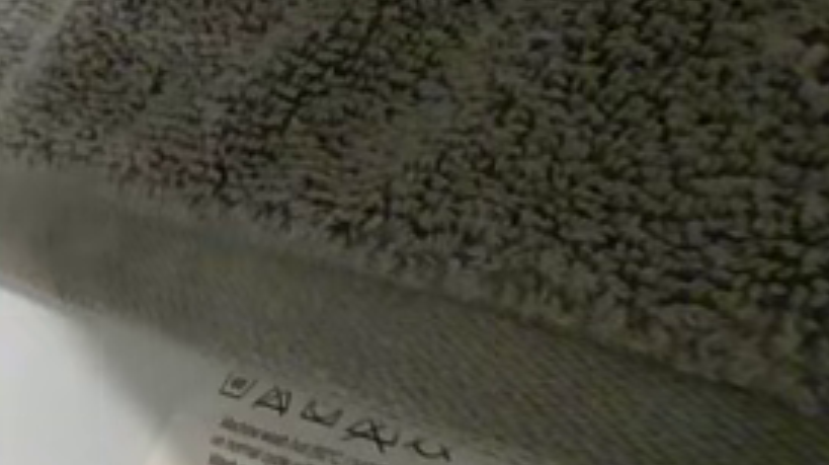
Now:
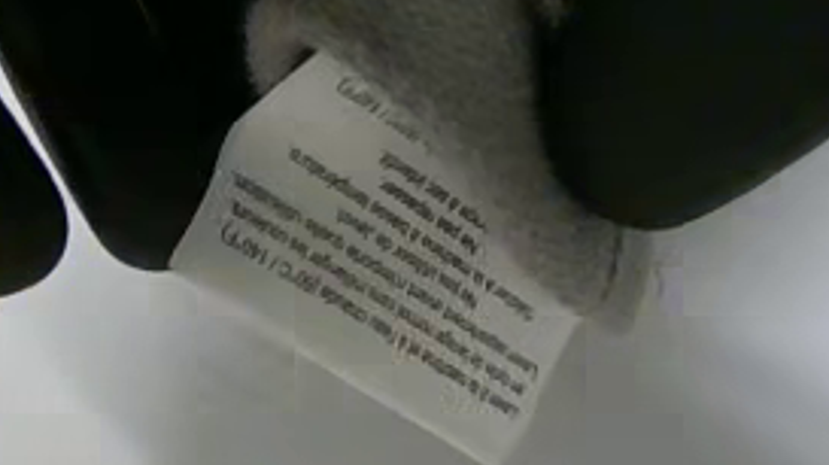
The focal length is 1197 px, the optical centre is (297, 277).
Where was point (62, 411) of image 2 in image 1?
out of view
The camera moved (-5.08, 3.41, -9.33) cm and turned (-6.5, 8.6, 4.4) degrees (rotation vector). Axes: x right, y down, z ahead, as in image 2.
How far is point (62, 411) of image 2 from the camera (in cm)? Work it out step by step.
Same point in image 1: out of view, so can't triangulate
Depth ~ 27.9 cm
